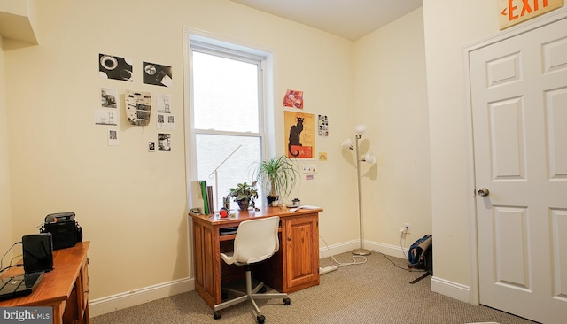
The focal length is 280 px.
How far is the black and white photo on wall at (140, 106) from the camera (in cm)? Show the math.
Endpoints: (138, 92), (138, 126)
Actual span ≈ 30.1 cm
Span in pixels = 126 - 92 = 34 px
Distance = focal length · actual span / span in pixels = 280 · 30.1 / 34 = 247.9 cm
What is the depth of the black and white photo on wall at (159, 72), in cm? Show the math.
Endpoints: (142, 74), (172, 74)
Actual span ≈ 27.5 cm
Span in pixels = 172 - 142 = 30 px
Distance = focal length · actual span / span in pixels = 280 · 27.5 / 30 = 256.7 cm
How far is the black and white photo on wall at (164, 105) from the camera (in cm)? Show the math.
Endpoints: (163, 94), (163, 113)
Actual span ≈ 17.3 cm
Span in pixels = 113 - 94 = 19 px
Distance = focal length · actual span / span in pixels = 280 · 17.3 / 19 = 254.9 cm
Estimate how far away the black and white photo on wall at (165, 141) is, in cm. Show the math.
Endpoints: (164, 133), (164, 151)
Actual span ≈ 17.2 cm
Span in pixels = 151 - 133 = 18 px
Distance = focal length · actual span / span in pixels = 280 · 17.2 / 18 = 267.6 cm
